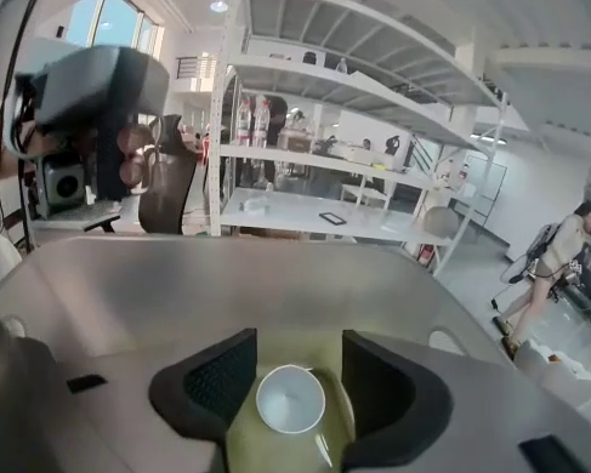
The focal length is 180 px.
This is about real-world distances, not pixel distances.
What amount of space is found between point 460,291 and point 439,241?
3.872ft

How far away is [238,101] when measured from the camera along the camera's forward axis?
1205mm

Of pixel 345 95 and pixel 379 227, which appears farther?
pixel 379 227

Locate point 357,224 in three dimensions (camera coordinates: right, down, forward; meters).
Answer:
(0.450, -0.085, 1.285)

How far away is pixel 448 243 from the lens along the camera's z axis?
1.418 metres

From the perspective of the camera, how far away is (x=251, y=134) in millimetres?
865

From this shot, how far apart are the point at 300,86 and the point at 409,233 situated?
4.524 ft

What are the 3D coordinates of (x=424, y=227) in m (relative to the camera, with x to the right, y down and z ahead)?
(1.246, -0.093, 1.555)

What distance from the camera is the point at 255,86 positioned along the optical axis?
109.7cm

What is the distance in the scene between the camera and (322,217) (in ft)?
4.157

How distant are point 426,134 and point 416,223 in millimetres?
895

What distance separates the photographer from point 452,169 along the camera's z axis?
1218mm

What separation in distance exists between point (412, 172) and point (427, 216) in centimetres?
47.0

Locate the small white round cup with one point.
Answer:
(290,402)

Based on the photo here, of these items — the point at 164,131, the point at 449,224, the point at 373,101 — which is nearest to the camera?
the point at 164,131

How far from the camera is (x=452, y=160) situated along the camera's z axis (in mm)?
1204

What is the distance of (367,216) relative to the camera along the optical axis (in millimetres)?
1524

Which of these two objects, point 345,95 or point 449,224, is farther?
point 449,224
